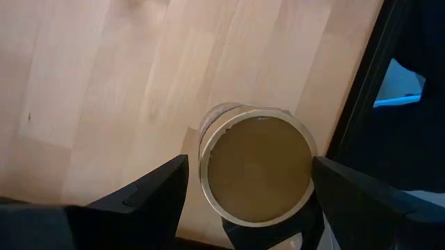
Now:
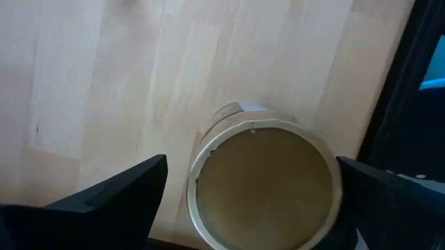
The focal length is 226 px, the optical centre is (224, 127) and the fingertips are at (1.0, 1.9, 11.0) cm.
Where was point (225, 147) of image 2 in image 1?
[237, 129]
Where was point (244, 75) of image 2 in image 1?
[234, 78]
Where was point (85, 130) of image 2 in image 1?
[80, 120]
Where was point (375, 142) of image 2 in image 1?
[341, 143]
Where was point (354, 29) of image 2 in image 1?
[327, 46]
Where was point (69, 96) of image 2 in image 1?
[67, 88]
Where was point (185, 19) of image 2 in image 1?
[185, 25]
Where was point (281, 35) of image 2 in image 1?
[268, 46]
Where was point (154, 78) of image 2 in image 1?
[151, 76]
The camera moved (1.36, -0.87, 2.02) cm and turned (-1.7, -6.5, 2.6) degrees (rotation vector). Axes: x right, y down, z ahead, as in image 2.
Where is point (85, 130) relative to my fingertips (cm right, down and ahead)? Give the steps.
In image 1: (80, 120)
Lens distortion: small
Without the rotation = (80, 120) rotated by (1.7, 6.5, -2.6) degrees = (113, 120)
Disparity in x = 113 - 85 = 28 px
Pixels from centre = 113 - 224 = -111 px
Depth = (focal length * move right - pixels from centre * move ahead) / disparity = (226 * 1.36 - (-111) * 2.02) / 28 = (307.36 - (-224.22)) / 28 = 531.58 / 28 = 19.0 cm
Right of the camera = (x - centre x) * depth / focal length = (85 - 224) * 19.0 / 226 = -11.7 cm
Down from the camera = (y - centre y) * depth / focal length = (130 - 127) * 19.0 / 226 = 0.3 cm
From the fingertips = (right, down, depth) - fingertips = (-11.7, 0.3, 19.0) - (1.0, 1.9, 11.0) = (-12.7, -1.6, 8.0) cm
Is that point where the fingertips would close? no
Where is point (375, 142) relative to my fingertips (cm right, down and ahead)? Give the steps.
In image 1: (341, 143)
Lens distortion: small, but there's too little parallax to triangulate reliably
Depth: about 19.1 cm
Right of the camera = (x - centre x) * depth / focal length = (375 - 224) * 19.1 / 226 = 12.8 cm
Down from the camera = (y - centre y) * depth / focal length = (142 - 127) * 19.1 / 226 = 1.3 cm
From the fingertips = (right, down, depth) - fingertips = (12.8, 1.3, 19.1) - (1.0, 1.9, 11.0) = (11.8, -0.6, 8.1) cm
Is that point where the fingertips would close? no
